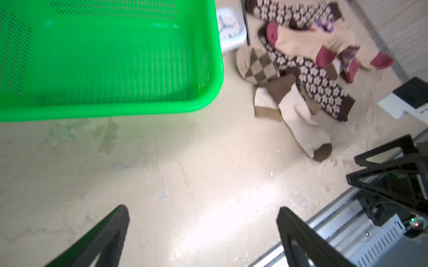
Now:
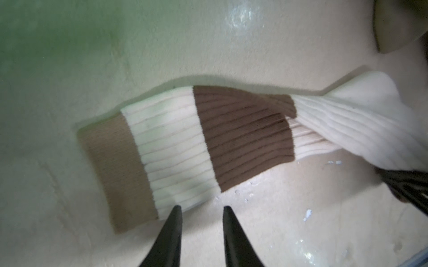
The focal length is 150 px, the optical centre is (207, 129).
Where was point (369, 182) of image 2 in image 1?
[297, 157]
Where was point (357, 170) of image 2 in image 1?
[289, 153]
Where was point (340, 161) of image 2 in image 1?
[279, 150]
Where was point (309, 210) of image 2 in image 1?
[271, 172]
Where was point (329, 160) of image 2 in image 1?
[274, 150]
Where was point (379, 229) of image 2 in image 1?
[312, 180]
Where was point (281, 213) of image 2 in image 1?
[259, 174]
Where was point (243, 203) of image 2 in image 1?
[242, 170]
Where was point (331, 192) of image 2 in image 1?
[280, 163]
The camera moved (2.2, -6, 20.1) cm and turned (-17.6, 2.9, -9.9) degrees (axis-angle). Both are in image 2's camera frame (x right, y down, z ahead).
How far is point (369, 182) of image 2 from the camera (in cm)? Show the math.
Match in image 1: (297, 157)
Lens distortion: small
With the camera's turn undone = (297, 157) rotated by (17.6, -2.9, 9.9) degrees = (283, 124)
Parallax in x = 283 - 369 = -86 px
Pixels from centre = 283 - 207 = 76 px
Depth = (focal length × move right - pixels from centre × move ahead) / parallax = (150 × 2.2 - 76 × 20.1) / (-86) = (330 - 1527.6) / (-86) = -1197.6 / (-86) = 13.9 cm
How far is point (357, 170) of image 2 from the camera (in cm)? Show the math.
Match in image 1: (289, 153)
Lens distortion: small
With the camera's turn undone = (289, 153) rotated by (17.6, -2.9, 9.9) degrees = (277, 119)
Parallax in x = 277 - 357 = -80 px
Pixels from centre = 277 - 207 = 70 px
Depth = (focal length × move right - pixels from centre × move ahead) / parallax = (150 × 2.2 - 70 × 20.1) / (-80) = (330 - 1407) / (-80) = -1077 / (-80) = 13.5 cm
